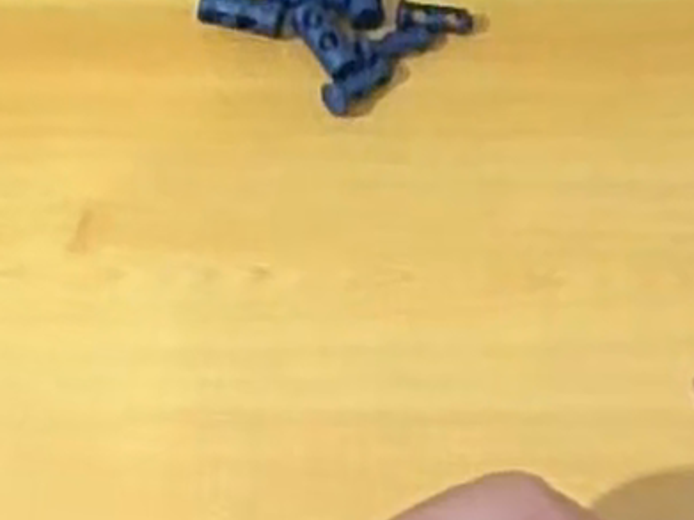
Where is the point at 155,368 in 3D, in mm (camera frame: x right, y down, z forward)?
(-36, 20, 258)

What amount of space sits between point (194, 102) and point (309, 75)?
25 mm

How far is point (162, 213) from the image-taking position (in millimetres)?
277

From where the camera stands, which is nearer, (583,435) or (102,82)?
(583,435)

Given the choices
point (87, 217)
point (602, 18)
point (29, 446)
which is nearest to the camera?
point (29, 446)

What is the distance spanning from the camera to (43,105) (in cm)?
28.9

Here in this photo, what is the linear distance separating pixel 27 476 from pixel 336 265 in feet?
0.235

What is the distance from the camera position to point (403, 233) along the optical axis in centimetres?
27.6

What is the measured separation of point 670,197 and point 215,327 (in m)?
0.095

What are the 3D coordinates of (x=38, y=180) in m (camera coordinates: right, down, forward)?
(-0.063, -0.016, 0.280)

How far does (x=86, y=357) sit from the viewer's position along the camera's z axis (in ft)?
0.847

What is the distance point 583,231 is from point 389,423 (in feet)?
0.188

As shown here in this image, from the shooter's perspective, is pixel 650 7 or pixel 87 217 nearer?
pixel 87 217

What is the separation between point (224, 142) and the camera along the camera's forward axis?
28.5 cm

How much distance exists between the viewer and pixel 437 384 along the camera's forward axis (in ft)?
0.860

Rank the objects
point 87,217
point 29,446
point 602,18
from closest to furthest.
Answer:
point 29,446, point 87,217, point 602,18

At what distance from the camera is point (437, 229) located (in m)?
0.278

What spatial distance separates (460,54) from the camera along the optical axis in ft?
0.981

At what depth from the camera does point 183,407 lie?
25.5 centimetres

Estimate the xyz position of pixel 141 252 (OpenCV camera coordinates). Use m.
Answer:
(-0.041, -0.001, 0.271)

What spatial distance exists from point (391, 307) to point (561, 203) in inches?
1.69

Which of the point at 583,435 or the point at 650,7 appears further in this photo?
the point at 650,7
